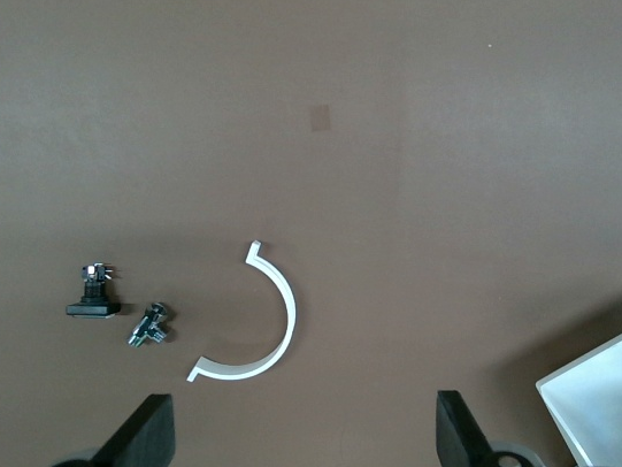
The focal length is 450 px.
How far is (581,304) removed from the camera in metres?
0.54

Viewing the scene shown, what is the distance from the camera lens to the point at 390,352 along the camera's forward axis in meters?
0.56

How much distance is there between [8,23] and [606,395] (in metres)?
0.82

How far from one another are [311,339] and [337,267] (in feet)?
0.33

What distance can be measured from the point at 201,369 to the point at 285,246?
185mm

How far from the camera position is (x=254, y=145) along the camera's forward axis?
53.1 cm

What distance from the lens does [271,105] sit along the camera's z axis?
52.3 cm

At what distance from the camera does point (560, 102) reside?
50.6 cm

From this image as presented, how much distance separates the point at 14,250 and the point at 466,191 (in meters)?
0.56

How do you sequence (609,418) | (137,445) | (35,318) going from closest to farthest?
1. (137,445)
2. (609,418)
3. (35,318)

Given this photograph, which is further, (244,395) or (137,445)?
(244,395)

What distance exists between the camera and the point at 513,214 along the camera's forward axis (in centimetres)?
52.8

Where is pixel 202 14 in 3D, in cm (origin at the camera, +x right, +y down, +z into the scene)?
(-12.3, -24.9, 51.2)

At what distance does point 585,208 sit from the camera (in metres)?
0.52

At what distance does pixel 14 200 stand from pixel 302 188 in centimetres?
35.0

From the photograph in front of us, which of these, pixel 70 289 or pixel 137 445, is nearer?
pixel 137 445

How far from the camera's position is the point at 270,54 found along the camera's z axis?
514 mm

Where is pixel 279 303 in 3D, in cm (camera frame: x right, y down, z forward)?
(-3.8, 8.7, 55.8)

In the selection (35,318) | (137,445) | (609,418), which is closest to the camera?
(137,445)

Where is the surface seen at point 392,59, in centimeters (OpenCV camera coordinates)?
(9.4, -20.1, 50.8)

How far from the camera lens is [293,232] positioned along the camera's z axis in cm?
54.4

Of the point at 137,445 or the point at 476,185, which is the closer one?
the point at 137,445

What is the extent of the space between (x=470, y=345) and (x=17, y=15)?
2.177 ft
